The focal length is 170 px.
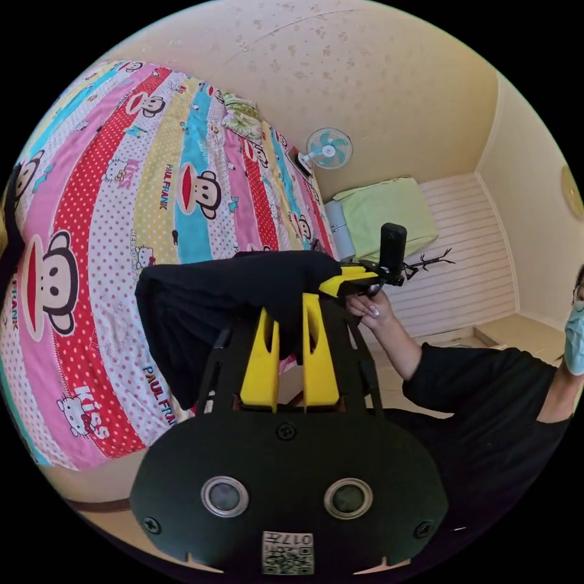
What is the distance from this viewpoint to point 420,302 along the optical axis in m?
1.768

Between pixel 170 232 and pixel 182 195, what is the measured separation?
0.121m

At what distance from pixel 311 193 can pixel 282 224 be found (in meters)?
0.597

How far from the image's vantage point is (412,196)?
4.822ft

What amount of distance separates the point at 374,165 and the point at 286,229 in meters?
1.531

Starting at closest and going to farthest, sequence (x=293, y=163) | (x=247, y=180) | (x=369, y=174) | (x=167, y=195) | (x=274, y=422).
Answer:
(x=274, y=422)
(x=167, y=195)
(x=247, y=180)
(x=293, y=163)
(x=369, y=174)

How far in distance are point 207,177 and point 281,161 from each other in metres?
0.669

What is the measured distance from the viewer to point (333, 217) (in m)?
1.907

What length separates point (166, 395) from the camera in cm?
22.7

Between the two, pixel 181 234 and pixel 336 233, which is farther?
pixel 336 233

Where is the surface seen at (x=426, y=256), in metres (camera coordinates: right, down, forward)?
(1.522, -0.483, 1.627)

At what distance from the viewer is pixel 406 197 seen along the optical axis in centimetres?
150.4

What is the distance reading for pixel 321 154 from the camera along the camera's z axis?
963 millimetres

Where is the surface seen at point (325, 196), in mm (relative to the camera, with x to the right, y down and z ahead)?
(359, -1230, 1857)

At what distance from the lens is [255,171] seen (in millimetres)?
627

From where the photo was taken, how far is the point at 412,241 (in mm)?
1538

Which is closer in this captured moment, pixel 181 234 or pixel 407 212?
pixel 181 234

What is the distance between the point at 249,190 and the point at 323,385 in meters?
0.700

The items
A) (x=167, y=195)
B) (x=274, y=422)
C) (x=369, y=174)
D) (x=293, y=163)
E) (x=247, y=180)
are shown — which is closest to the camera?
(x=274, y=422)

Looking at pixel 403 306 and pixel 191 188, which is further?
pixel 403 306

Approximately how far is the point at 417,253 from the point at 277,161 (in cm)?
178.0

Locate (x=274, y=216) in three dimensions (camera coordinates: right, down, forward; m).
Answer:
(-0.093, -0.336, 0.661)

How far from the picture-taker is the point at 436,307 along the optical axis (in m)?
1.660
